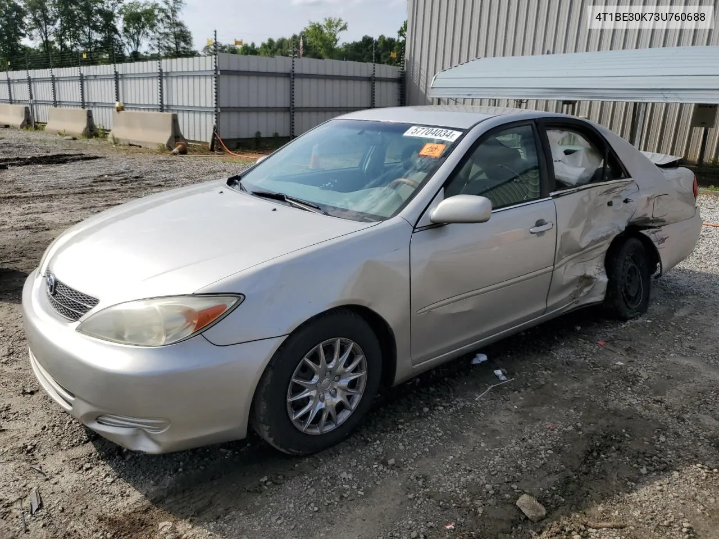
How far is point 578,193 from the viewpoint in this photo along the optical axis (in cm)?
400

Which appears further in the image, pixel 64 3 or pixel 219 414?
pixel 64 3

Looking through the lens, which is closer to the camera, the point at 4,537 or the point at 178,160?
the point at 4,537

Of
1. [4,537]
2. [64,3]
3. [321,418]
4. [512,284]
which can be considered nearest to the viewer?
[4,537]

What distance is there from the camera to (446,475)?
277 cm

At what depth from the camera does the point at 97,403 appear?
2438 mm

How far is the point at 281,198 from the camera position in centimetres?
346

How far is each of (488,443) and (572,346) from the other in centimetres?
155

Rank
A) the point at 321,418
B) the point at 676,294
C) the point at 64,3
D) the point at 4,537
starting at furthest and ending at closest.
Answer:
the point at 64,3
the point at 676,294
the point at 321,418
the point at 4,537

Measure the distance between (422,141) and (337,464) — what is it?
188 centimetres

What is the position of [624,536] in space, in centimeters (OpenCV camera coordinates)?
(107, 108, 242)

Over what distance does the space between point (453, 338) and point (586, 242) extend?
4.60ft

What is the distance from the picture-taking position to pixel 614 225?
432 centimetres

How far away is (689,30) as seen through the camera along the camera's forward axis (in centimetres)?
1377

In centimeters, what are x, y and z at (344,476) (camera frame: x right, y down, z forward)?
(-7, 95, 275)

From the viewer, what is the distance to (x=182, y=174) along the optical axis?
38.0ft

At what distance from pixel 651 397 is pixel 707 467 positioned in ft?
2.29

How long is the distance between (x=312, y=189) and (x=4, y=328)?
8.13ft

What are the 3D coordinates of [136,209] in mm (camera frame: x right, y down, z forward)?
(-1316, -353, 3533)

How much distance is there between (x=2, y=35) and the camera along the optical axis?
70.1 meters

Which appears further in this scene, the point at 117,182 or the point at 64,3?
the point at 64,3

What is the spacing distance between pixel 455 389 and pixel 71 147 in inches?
620

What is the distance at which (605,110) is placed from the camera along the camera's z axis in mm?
15367
